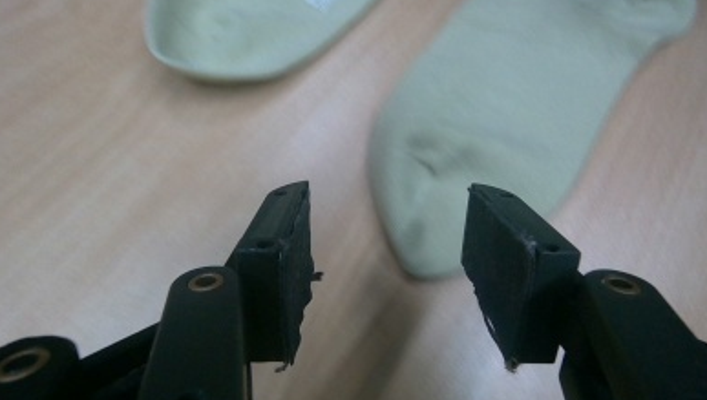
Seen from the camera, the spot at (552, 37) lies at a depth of 17.5 cm.
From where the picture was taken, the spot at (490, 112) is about 15.8 cm away.
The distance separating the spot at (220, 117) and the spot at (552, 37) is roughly 14.7 cm.
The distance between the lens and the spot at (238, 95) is 16.0 cm.
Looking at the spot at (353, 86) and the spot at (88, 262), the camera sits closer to the spot at (88, 262).
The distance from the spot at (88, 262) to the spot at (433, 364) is 11.7 cm.
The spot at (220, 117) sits 15.5 cm from the camera.
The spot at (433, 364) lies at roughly 12.1 cm from the camera.
